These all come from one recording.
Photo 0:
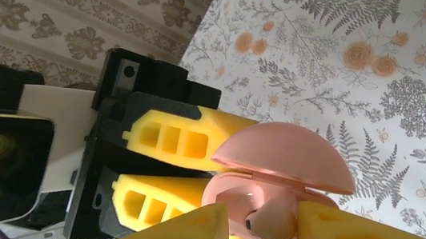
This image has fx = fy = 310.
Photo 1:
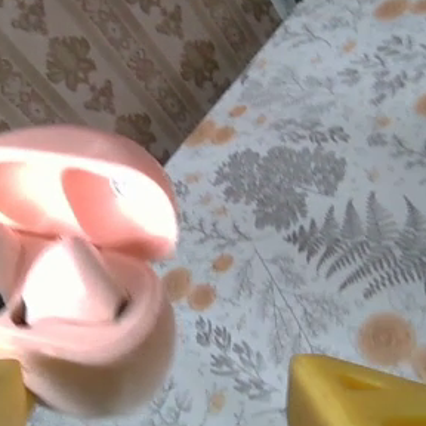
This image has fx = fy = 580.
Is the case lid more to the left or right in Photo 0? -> right
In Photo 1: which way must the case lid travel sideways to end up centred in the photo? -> right
